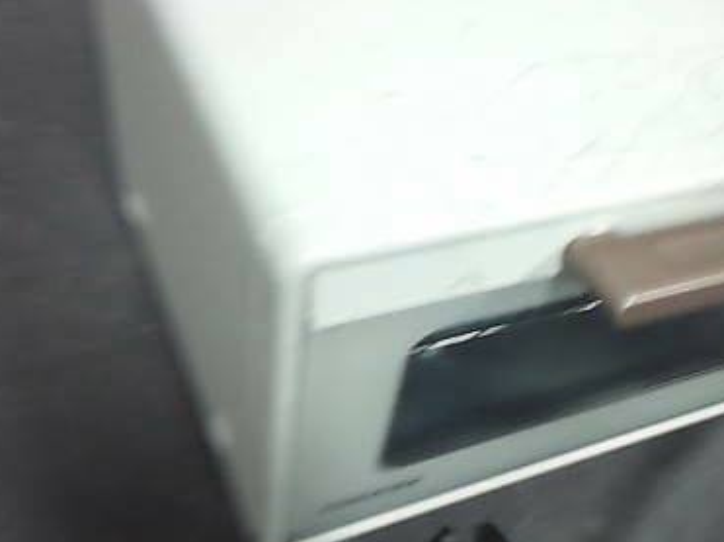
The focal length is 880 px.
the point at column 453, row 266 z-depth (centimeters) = 23
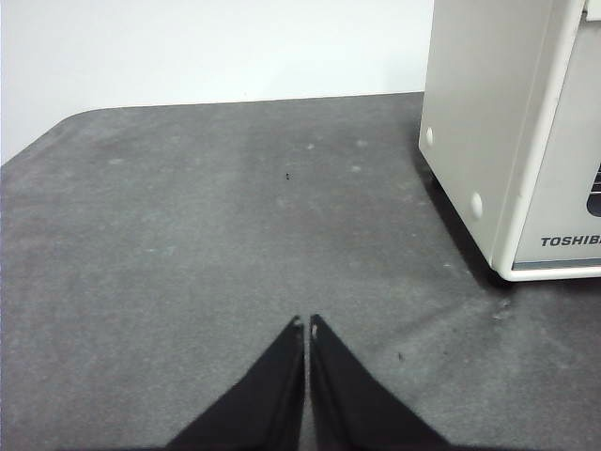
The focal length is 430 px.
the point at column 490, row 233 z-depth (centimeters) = 27
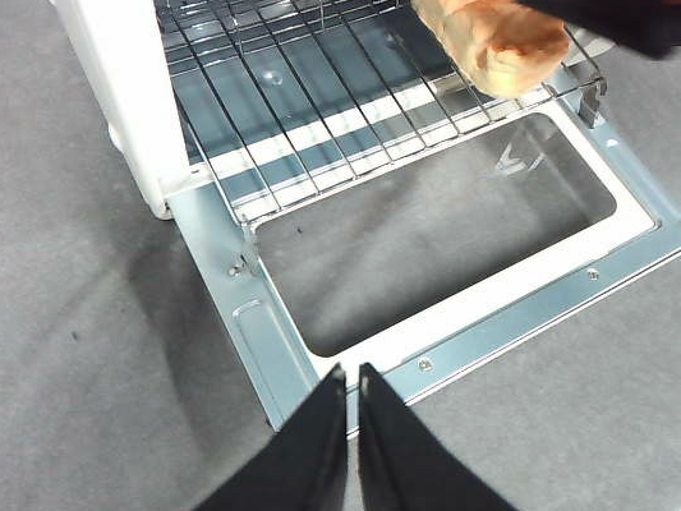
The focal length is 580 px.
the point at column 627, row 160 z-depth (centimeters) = 41
